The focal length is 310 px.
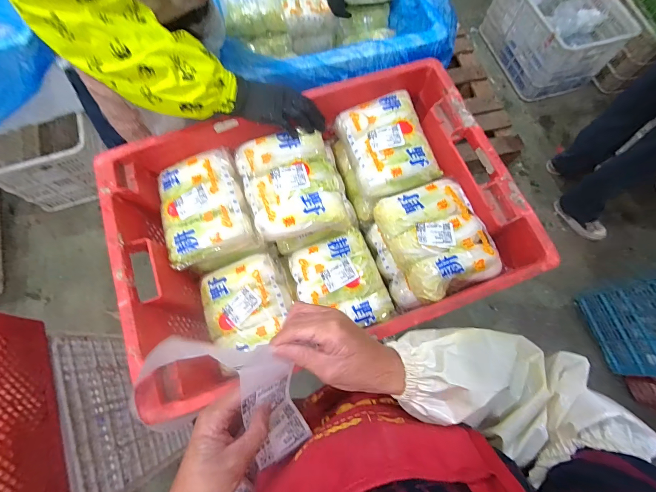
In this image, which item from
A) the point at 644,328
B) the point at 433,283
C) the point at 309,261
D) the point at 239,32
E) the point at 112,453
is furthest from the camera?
the point at 644,328

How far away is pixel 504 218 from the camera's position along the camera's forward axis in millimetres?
493

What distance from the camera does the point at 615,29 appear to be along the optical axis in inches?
63.50

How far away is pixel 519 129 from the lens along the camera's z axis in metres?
1.68

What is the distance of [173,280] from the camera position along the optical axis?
0.50m

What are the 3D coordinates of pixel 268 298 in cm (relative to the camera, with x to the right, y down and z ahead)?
(-10.2, 9.0, 53.0)

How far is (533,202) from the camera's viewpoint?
1.55 m

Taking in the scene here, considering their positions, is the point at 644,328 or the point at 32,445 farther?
the point at 644,328

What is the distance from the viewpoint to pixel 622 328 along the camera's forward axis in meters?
1.13

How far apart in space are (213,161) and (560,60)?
1794 millimetres

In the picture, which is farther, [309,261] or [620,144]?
[620,144]

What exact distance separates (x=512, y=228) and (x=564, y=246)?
46.72 inches

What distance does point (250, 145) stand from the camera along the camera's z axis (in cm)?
52.0

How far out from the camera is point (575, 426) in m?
0.27

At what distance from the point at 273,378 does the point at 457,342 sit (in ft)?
0.60

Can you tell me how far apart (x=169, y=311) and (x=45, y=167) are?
1.27m

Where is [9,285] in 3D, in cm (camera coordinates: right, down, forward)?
(-135.0, 16.7, 130.9)

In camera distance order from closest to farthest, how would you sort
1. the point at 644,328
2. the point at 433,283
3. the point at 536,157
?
the point at 433,283 < the point at 644,328 < the point at 536,157

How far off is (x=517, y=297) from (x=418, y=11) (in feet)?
3.95

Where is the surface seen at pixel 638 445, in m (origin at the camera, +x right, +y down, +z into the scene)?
(0.268, 0.172, 0.267)

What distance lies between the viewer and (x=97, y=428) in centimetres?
73.4

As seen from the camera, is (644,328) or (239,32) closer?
(239,32)

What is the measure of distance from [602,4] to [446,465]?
97.32 inches
